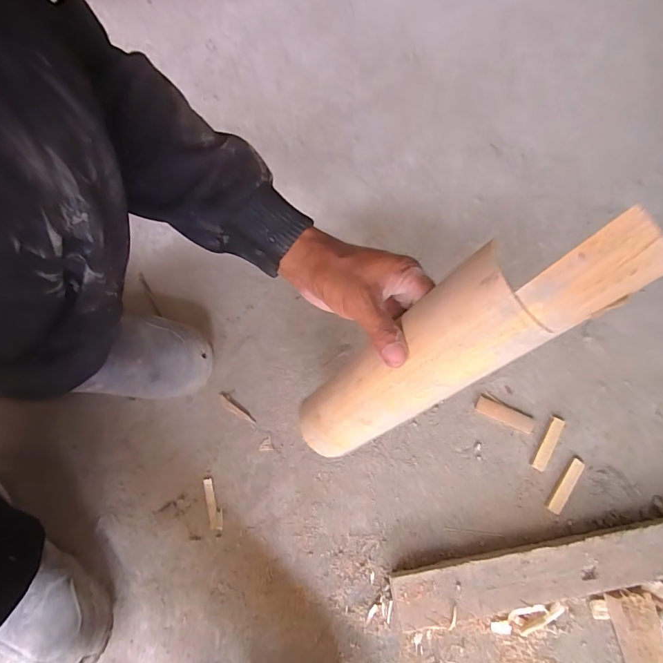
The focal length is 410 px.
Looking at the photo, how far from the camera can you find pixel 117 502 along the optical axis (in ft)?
1.54

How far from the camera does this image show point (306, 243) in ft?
1.12

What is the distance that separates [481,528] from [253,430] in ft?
0.98

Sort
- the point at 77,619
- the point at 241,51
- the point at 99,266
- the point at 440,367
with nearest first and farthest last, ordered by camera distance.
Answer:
1. the point at 99,266
2. the point at 440,367
3. the point at 77,619
4. the point at 241,51

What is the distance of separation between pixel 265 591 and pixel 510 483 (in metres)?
0.31

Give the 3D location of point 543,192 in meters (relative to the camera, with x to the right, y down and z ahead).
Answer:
(0.316, -0.203, 0.616)

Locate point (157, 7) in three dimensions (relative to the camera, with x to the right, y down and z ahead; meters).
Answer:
(-0.296, -0.548, 0.765)

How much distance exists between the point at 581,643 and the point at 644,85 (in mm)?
844

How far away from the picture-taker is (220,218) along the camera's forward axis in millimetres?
337

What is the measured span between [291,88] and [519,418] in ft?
1.99

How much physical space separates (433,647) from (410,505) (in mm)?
148

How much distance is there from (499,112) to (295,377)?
20.51 inches

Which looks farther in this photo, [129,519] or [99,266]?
[129,519]

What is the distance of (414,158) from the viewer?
646 mm

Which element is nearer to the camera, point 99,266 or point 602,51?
point 99,266

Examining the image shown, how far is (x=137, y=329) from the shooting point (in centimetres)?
50.1

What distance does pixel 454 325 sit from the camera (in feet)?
0.95

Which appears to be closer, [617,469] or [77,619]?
[77,619]

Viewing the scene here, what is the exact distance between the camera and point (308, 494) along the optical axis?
1.546 ft

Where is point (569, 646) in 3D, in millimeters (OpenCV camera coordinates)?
(260, 344, 402)

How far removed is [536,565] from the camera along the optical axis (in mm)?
403

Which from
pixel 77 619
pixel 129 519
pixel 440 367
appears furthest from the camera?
pixel 129 519

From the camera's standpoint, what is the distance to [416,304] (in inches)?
13.11
